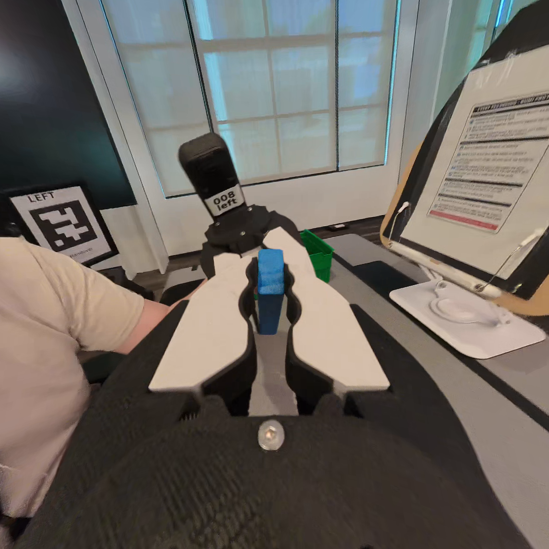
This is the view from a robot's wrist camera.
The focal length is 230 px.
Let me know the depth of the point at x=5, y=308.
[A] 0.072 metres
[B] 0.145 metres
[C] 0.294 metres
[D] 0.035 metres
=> C
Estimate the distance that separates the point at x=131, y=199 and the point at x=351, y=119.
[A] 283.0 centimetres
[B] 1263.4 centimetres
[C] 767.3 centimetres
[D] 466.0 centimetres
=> A
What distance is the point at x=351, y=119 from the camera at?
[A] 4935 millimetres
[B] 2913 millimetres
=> B
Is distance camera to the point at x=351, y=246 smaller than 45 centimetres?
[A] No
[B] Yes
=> A
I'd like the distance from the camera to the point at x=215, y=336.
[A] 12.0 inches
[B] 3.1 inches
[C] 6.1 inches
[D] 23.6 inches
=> B
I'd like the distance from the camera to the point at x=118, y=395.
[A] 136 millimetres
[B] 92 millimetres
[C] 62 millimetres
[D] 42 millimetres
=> C
